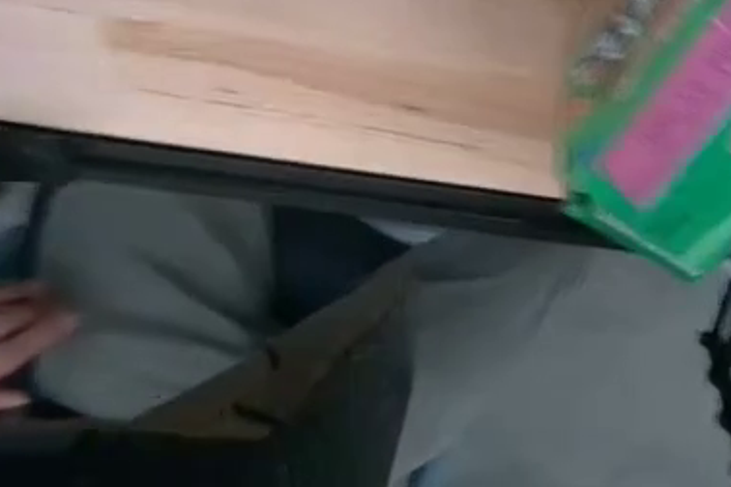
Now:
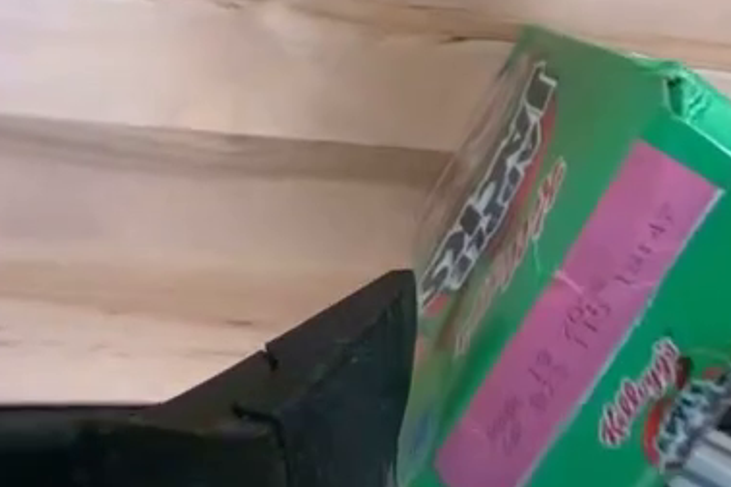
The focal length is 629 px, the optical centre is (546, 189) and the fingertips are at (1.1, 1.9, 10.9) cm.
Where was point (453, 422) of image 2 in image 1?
[613, 137]
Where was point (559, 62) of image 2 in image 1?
out of view
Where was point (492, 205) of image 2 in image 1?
out of view
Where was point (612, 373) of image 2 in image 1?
out of view
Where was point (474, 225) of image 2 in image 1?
[634, 9]
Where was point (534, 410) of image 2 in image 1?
[684, 125]
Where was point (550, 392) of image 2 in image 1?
[698, 111]
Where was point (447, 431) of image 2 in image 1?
[607, 144]
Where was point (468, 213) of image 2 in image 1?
[627, 2]
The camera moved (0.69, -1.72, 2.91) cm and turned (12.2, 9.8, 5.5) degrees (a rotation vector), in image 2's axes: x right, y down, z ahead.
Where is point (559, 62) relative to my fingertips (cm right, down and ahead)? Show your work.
Match in image 1: out of view, so can't triangulate
Estimated depth ≈ 13.1 cm
Right of the camera = (x - centre x) × depth / focal length = (559 - 546) × 13.1 / 629 = 0.3 cm
Down from the camera = (y - centre y) × depth / focal length = (62 - 189) × 13.1 / 629 = -2.6 cm
Offset = (right, down, depth) - fingertips = (0.3, -2.6, 13.1) - (1.1, 1.9, 10.9) = (-0.8, -4.5, 2.2) cm
Between the fingers? no
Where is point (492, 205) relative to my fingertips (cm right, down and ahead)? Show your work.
Match in image 1: out of view, so can't triangulate
Estimated depth ≈ 12.5 cm
Right of the camera = (x - centre x) × depth / focal length = (492 - 546) × 12.5 / 629 = -1.1 cm
Down from the camera = (y - centre y) × depth / focal length = (205 - 189) × 12.5 / 629 = 0.3 cm
Offset = (right, down, depth) - fingertips = (-1.1, 0.3, 12.5) - (1.1, 1.9, 10.9) = (-2.2, -1.6, 1.6) cm
Between the fingers? no
